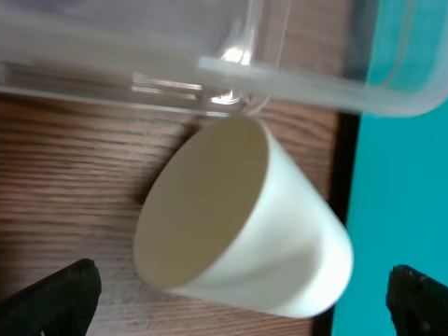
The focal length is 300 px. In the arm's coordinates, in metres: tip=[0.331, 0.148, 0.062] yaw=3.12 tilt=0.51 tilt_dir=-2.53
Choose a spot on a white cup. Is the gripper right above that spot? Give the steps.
White cup: at (284, 273)
Where the gripper would land: (237, 271)
Gap right in the picture: about 0.019 m
Gap up in the picture: about -0.006 m
Picture right, in the arm's axes = (cos(yaw), sin(yaw)) = (cos(3.12), sin(3.12)) = (-1.000, 0.022)
Picture up, in the arm's axes = (-sin(yaw), cos(yaw)) = (-0.022, -1.000)
Move = gap right * picture right + gap up * picture up = 0.019 * (-1.000, 0.022) + (-0.006) * (-0.022, -1.000) = (-0.019, 0.006) m
New position = tip + move = (0.331, 0.148) + (-0.019, 0.006) = (0.312, 0.154) m
Distance to move = sqrt((-0.019)^2 + 0.006^2) = 0.01992 m
Lined up (within 0.02 m)? 0.01992 < 0.02, so yes
